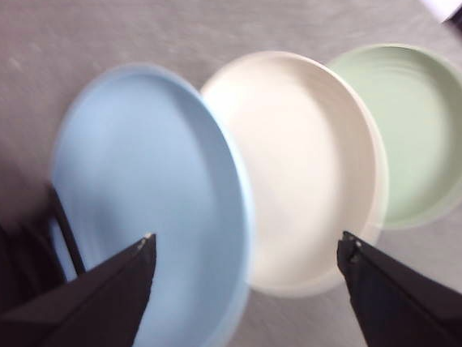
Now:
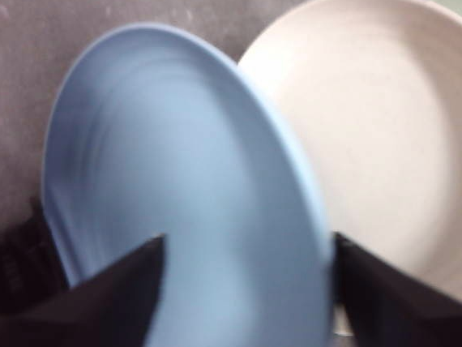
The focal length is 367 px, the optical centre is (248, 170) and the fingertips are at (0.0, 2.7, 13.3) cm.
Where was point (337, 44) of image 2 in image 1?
[264, 88]
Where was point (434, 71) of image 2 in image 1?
[324, 105]
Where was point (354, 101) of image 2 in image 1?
[277, 126]
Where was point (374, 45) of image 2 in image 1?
[287, 89]
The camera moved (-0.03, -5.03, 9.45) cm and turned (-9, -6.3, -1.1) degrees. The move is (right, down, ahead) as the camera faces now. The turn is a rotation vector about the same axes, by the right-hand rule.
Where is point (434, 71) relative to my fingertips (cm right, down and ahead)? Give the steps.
Same point in image 1: (324, 105)
Lens distortion: small
Without the rotation = (324, 105) rotated by (9, 6.3, 1.1) degrees = (373, 42)
Shift in x = 373 - 434 = -61 px
Pixels from centre = 373 - 248 = 125 px
Depth = (focal length * move right - pixels from centre * move ahead) / shift = (367 * (-0.03) - 125 * 9.45) / (-61) = (-11.01 - 1181.25) / (-61) = -1192.26 / (-61) = 19.5 cm
Right of the camera = (x - centre x) * depth / focal length = (434 - 248) * 19.5 / 367 = 9.9 cm
Down from the camera = (y - centre y) * depth / focal length = (71 - 170) * 19.5 / 367 = -5.3 cm
From the fingertips = (right, down, depth) - fingertips = (9.9, -5.3, 19.5) - (0.0, 2.7, 13.3) = (9.9, -8.0, 6.2) cm
Between the fingers? no
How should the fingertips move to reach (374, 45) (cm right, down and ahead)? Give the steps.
Same point in image 1: (287, 89)
Lens distortion: small
Without the rotation = (287, 89) rotated by (9, 6.3, 1.1) degrees = (334, 25)
Shift in x = 334 - 374 = -40 px
Pixels from centre = 334 - 248 = 86 px
Depth = (focal length * move right - pixels from centre * move ahead) / shift = (367 * (-0.03) - 86 * 9.45) / (-40) = (-11.01 - 812.7) / (-40) = -823.71 / (-40) = 20.6 cm
Right of the camera = (x - centre x) * depth / focal length = (374 - 248) * 20.6 / 367 = 7.1 cm
Down from the camera = (y - centre y) * depth / focal length = (45 - 170) * 20.6 / 367 = -7.0 cm
From the fingertips = (right, down, depth) - fingertips = (7.1, -7.0, 20.6) - (0.0, 2.7, 13.3) = (7.1, -9.7, 7.3) cm
Between the fingers? no
